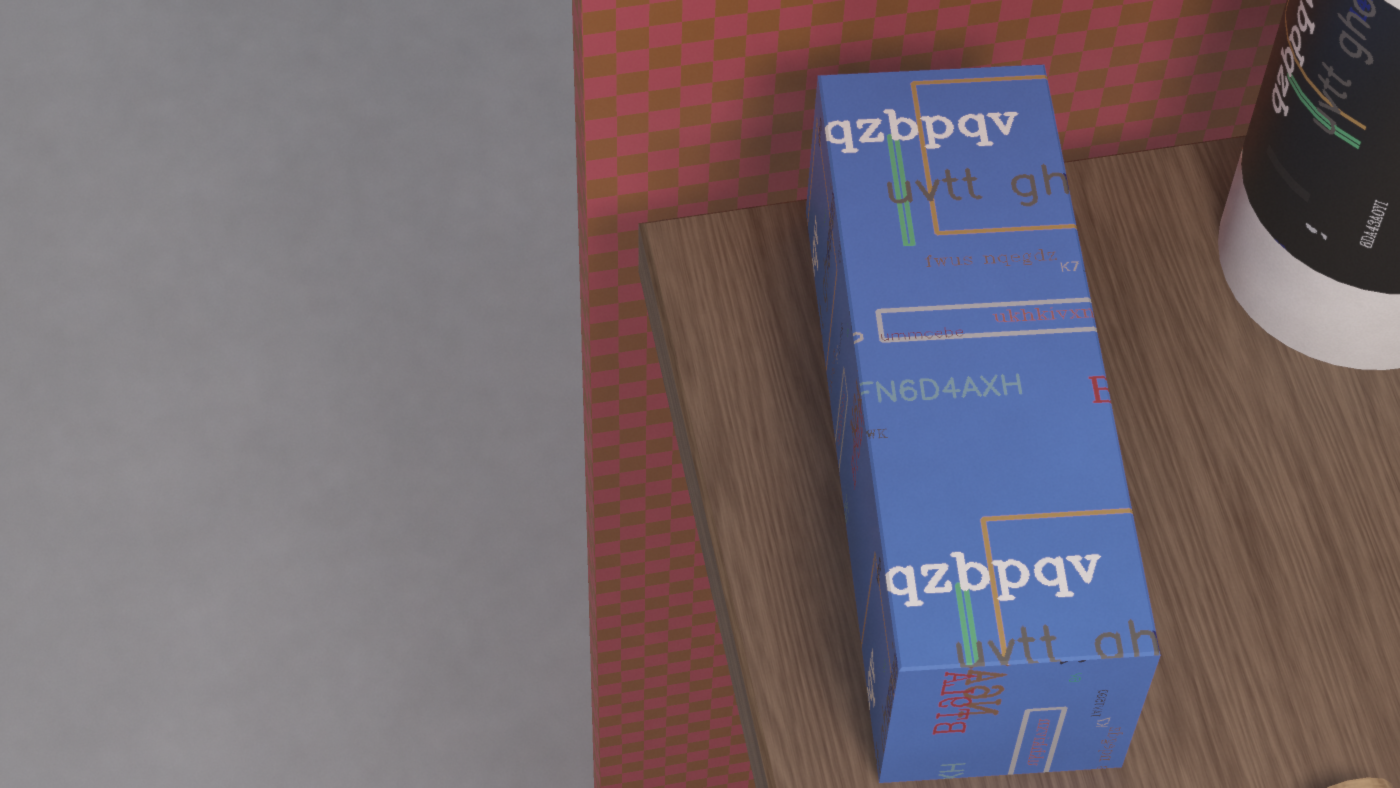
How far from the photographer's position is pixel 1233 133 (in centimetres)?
96.4

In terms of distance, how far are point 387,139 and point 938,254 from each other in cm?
118.6

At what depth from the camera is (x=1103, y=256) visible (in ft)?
2.819

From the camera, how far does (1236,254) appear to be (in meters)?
0.842

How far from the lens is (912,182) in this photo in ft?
2.582

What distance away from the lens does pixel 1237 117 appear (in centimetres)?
95.7

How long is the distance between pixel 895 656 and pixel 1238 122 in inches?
13.18

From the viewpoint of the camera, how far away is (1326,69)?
750mm

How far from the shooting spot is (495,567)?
172.4 cm

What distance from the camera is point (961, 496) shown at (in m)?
0.728

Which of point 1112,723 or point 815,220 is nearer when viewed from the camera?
point 1112,723

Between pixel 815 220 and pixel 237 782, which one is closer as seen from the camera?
pixel 815 220

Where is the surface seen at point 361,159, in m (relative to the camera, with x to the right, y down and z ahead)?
(-0.239, -0.165, 1.904)

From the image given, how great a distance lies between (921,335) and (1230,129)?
0.253m

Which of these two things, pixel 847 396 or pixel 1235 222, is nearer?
pixel 847 396

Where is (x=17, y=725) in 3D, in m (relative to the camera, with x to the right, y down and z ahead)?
(-0.419, 0.203, 1.656)

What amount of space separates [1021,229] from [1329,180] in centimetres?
9.0

